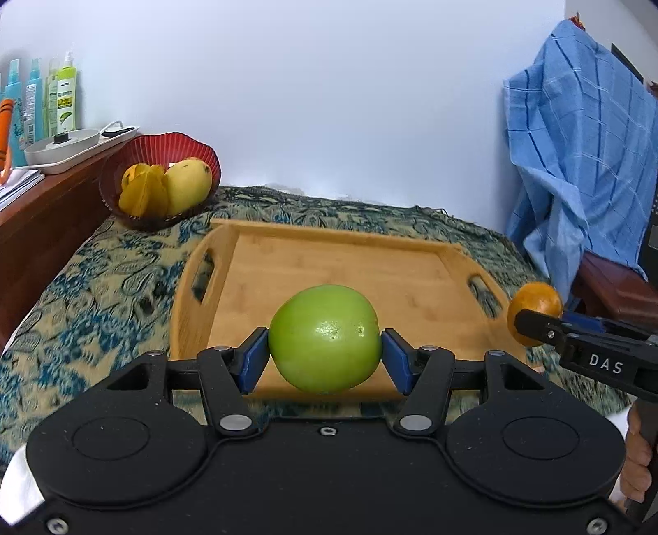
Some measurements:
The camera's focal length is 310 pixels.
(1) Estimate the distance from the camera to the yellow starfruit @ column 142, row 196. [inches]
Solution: About 14.6 in
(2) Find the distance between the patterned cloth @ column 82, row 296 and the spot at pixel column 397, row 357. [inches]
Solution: About 14.2 in
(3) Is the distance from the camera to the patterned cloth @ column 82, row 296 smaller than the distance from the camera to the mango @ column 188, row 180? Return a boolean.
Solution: True
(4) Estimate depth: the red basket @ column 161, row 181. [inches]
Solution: About 15.0 in
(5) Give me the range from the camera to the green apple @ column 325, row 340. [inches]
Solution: About 5.1 in
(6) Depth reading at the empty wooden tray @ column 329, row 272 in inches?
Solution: About 14.8 in
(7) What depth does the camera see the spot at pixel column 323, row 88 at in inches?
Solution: About 23.3 in
